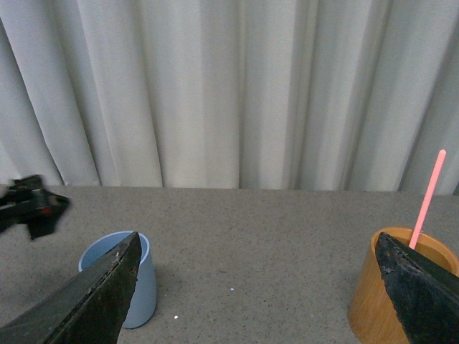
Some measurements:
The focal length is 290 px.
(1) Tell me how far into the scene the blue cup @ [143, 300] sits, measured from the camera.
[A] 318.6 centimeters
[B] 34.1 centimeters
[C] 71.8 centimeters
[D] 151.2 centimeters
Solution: [B] 34.1 centimeters
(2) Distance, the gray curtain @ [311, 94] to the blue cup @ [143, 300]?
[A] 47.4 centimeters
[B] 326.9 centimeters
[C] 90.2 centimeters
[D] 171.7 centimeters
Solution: [A] 47.4 centimeters
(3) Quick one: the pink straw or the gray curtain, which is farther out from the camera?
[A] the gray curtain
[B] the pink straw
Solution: [A] the gray curtain
